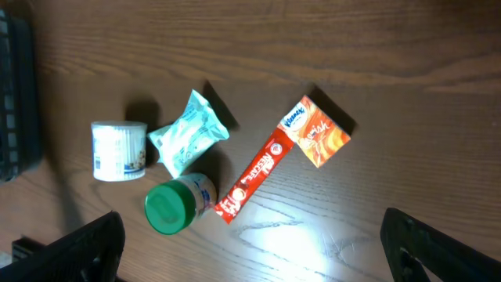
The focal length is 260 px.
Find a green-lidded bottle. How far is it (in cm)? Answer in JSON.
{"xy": [180, 199], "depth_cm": 31.0}
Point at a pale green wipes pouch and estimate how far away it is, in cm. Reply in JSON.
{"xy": [182, 140], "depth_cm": 36.6}
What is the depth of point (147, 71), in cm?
41.9
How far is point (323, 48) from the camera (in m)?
0.313
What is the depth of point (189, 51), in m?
0.385
